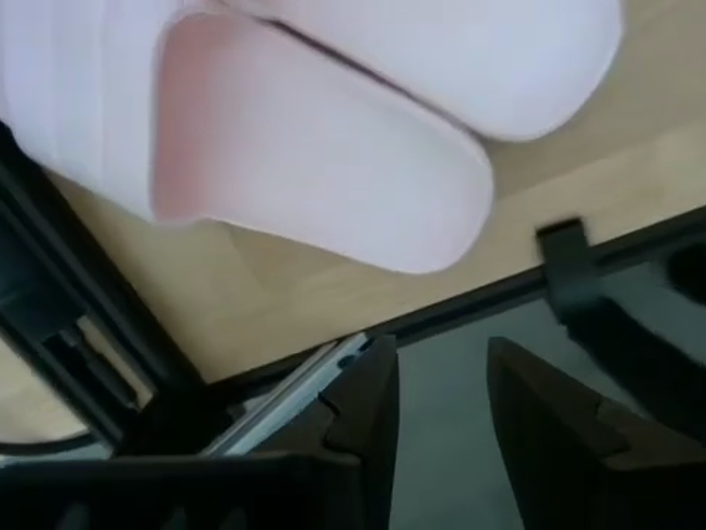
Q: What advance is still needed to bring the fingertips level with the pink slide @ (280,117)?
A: 5 in
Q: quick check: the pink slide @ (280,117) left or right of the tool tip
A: left
